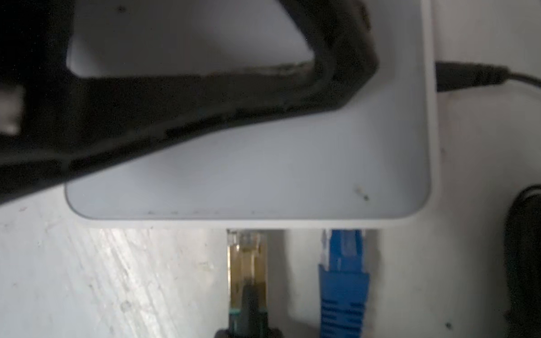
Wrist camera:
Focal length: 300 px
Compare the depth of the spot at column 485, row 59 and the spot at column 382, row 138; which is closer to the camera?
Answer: The spot at column 382, row 138
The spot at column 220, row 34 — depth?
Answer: 8.6 cm
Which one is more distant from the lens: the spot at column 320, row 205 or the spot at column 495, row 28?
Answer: The spot at column 495, row 28
